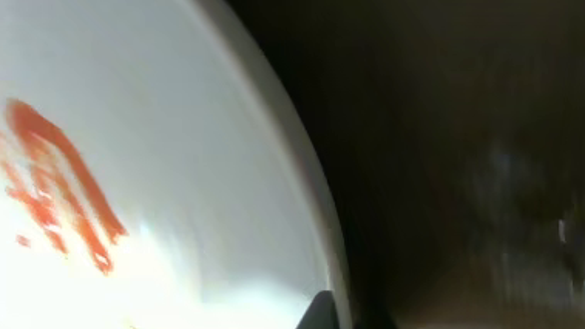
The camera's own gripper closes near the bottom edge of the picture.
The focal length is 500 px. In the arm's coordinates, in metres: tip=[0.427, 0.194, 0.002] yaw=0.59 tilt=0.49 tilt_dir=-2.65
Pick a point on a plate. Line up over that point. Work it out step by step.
Plate: pixel (90, 90)
Going straight down, the gripper lands at: (363, 295)
Offset right in the picture ≈ -0.065 m
Offset up in the picture ≈ 0.035 m
Picture right, in the arm's axes = (cos(yaw), sin(yaw)) = (cos(0.59), sin(0.59)) = (0.831, 0.556)
Picture up, in the arm's axes = (-sin(yaw), cos(yaw)) = (-0.556, 0.831)
Move = offset right × picture right + offset up × picture up = -0.065 × (0.831, 0.556) + 0.035 × (-0.556, 0.831) = (-0.073, -0.007) m
New position = tip + move = (0.427, 0.194) + (-0.073, -0.007) = (0.354, 0.187) m
Length of the move = √((-0.073)² + (-0.007)²) = 0.073 m
Already lined up (within 0.02 m)? 0.073 ≥ 0.02, so no
